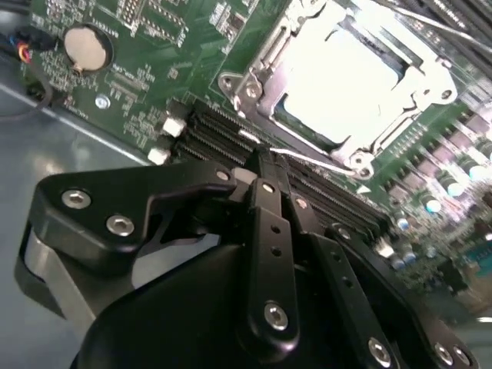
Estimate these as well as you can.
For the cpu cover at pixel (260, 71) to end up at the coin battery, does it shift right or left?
left
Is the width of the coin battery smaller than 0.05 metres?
yes
